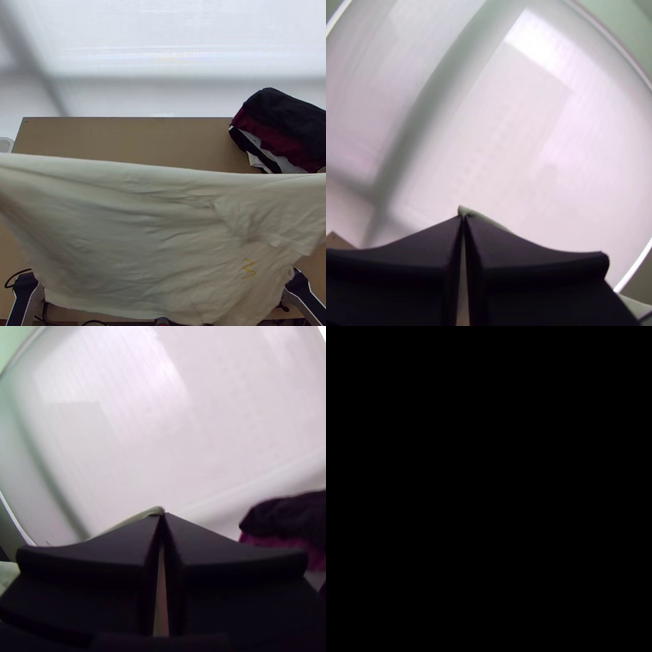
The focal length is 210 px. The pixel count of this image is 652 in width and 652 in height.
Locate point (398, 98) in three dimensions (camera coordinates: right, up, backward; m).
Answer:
(-0.280, 0.206, -0.591)

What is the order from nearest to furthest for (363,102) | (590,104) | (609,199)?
1. (363,102)
2. (590,104)
3. (609,199)

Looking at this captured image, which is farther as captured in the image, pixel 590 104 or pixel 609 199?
pixel 609 199

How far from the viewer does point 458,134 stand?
64.3cm

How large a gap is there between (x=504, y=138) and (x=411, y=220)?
1.390 ft

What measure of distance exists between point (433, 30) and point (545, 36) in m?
0.388

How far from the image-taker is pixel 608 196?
77.6 centimetres

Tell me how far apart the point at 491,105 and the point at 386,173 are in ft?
1.339

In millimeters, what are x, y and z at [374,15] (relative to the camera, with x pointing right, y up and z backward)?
(-384, 531, -516)

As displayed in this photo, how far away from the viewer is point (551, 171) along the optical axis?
713 mm

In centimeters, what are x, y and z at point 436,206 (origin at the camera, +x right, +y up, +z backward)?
(-17.4, -14.6, -67.4)

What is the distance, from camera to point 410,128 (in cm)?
61.4

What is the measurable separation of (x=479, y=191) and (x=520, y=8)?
675mm

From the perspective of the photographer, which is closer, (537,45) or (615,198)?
(537,45)

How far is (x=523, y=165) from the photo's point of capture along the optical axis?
694mm

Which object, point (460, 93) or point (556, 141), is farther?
point (556, 141)

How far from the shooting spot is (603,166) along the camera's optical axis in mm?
746

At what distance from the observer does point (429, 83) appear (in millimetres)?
599

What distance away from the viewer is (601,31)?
648 millimetres

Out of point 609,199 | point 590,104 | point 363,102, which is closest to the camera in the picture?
point 363,102

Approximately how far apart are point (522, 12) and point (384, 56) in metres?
0.501

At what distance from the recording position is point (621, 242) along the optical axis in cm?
84.4

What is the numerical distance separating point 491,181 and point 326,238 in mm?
608
